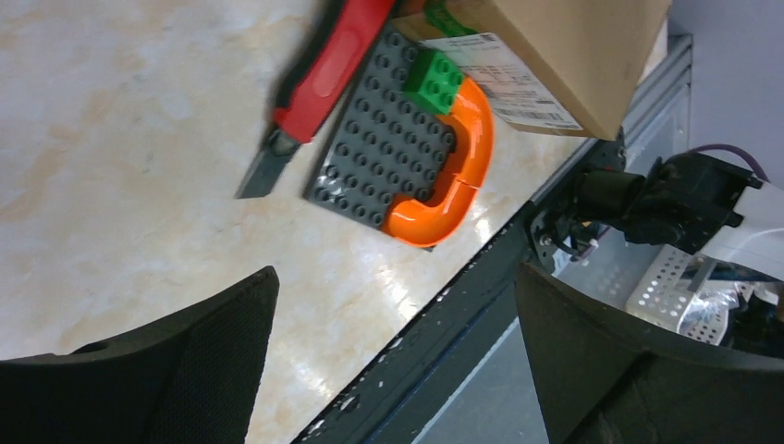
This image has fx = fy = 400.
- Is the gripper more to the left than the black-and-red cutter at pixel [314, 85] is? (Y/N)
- N.
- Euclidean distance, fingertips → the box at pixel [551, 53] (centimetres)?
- 17.0 cm.
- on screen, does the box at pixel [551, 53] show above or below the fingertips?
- Above.
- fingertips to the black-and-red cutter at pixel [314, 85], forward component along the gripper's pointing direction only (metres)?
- 0.128 m.
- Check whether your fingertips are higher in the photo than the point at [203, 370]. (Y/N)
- Y.
